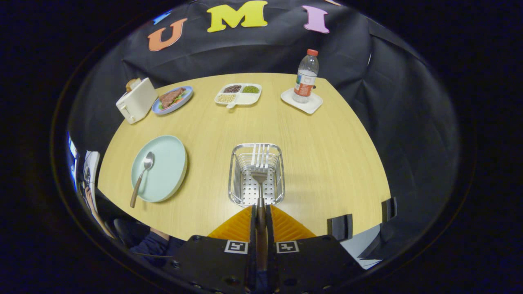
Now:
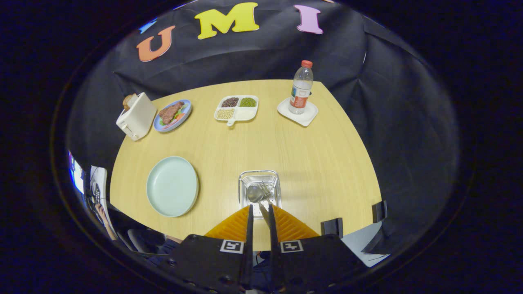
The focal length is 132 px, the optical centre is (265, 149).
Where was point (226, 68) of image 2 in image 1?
[232, 61]
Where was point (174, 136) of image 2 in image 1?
[171, 119]
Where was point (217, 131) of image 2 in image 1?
[216, 114]
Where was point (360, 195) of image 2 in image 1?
[370, 191]
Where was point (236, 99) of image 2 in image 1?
[239, 87]
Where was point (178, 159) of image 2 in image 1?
[169, 139]
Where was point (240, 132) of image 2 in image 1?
[239, 115]
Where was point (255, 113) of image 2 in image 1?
[258, 99]
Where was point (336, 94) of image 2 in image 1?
[341, 92]
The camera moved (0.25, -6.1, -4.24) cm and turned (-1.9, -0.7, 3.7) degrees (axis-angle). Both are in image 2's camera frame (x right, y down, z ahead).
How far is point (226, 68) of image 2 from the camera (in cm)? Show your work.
Match in image 1: (232, 61)
Lens distortion: too large to triangulate
Depth by eye ≈ 63.4 cm
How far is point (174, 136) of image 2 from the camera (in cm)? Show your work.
Match in image 1: (171, 119)
Lens distortion: too large to triangulate
Depth by eye ≈ 42.8 cm
